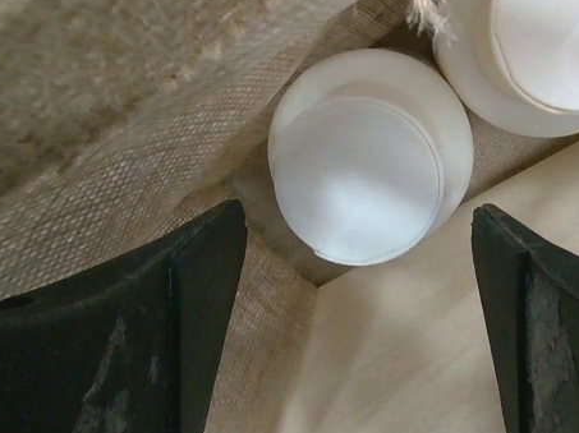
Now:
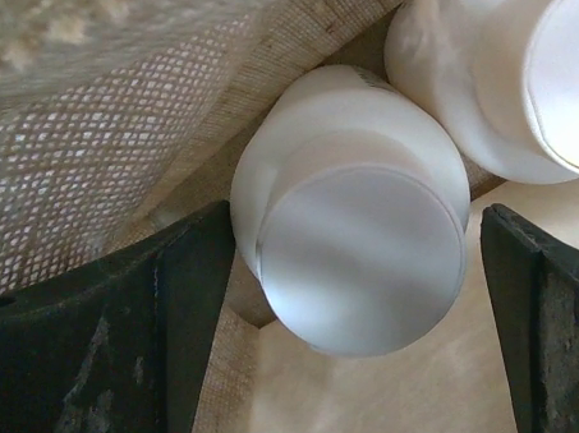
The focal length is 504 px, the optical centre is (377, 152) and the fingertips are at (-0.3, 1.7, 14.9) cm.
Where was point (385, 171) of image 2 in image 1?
[370, 103]
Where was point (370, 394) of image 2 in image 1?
[402, 338]
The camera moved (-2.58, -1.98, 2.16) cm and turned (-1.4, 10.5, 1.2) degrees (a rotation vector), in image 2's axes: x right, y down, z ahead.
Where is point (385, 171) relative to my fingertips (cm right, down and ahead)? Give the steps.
Same point in image 1: (370, 103)
Lens distortion: small
With the camera's turn undone = (370, 103) rotated by (1.4, -10.5, -1.2) degrees = (275, 91)
Shift in x = 275 - 385 = -110 px
Pixels from centre = 275 - 377 = -102 px
Depth = (focal length * move right - pixels from centre * move ahead) / shift = (504 * (-2.58) - (-102) * 2.16) / (-110) = (-1300.32 - (-220.32)) / (-110) = -1080 / (-110) = 9.8 cm
Right of the camera = (x - centre x) * depth / focal length = (385 - 377) * 9.8 / 504 = 0.2 cm
Down from the camera = (y - centre y) * depth / focal length = (171 - 152) * 9.8 / 504 = 0.4 cm
Offset = (right, down, depth) - fingertips = (0.2, 0.4, 9.8) - (-0.3, 1.7, 14.9) = (0.5, -1.3, -5.1) cm
Would the fingertips close on that exact spot? no
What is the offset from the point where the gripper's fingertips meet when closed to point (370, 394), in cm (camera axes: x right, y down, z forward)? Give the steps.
Same point in image 1: (402, 338)
Lens distortion: small
With the camera's turn undone = (402, 338) rotated by (1.4, -10.5, -1.2) degrees = (313, 326)
Shift in y = 326 - 394 = -68 px
Pixels from centre = 326 - 152 = 174 px
Depth = (focal length * move down - pixels from centre * move ahead) / shift = (504 * (-1.98) - 174 * 2.16) / (-68) = (-997.92 - 375.84) / (-68) = -1373.76 / (-68) = 20.2 cm
Right of the camera = (x - centre x) * depth / focal length = (370 - 377) * 20.2 / 504 = -0.3 cm
Down from the camera = (y - centre y) * depth / focal length = (394 - 152) * 20.2 / 504 = 9.7 cm
Offset = (right, down, depth) - fingertips = (-0.3, 9.7, 20.2) - (-0.3, 1.7, 14.9) = (0.0, 8.0, 5.3) cm
Would the fingertips close on that exact spot? no
